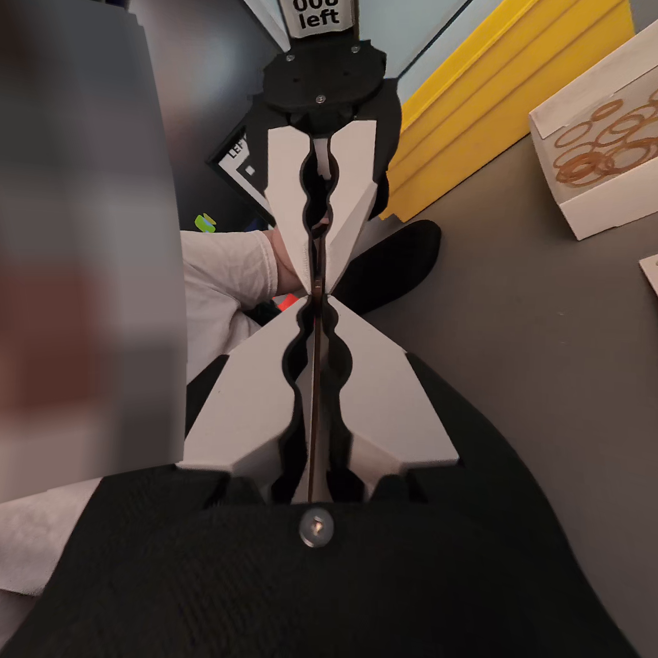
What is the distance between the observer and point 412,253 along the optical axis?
33.3 cm

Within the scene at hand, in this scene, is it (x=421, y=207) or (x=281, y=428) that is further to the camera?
(x=421, y=207)

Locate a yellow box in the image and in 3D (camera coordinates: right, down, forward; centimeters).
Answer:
(483, 86), at (16.4, -26.0, 31.3)

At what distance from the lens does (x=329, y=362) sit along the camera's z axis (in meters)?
0.112

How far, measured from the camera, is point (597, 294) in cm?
17.5

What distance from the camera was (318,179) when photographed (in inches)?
7.72

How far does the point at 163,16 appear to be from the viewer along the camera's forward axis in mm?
1121

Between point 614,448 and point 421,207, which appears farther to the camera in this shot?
point 421,207

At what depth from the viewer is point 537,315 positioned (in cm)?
19.4

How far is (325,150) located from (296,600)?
8.55 inches

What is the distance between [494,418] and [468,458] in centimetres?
12.7

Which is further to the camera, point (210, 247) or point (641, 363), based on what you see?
point (210, 247)

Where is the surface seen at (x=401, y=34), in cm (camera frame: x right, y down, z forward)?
(51.3, -211.4, 206.9)

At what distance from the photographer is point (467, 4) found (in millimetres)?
1881

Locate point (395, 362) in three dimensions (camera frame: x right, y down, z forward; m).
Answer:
(0.020, 0.010, 0.093)

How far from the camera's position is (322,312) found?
137 mm

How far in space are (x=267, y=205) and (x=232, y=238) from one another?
48.0 centimetres

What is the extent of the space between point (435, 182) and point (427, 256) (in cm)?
15.1
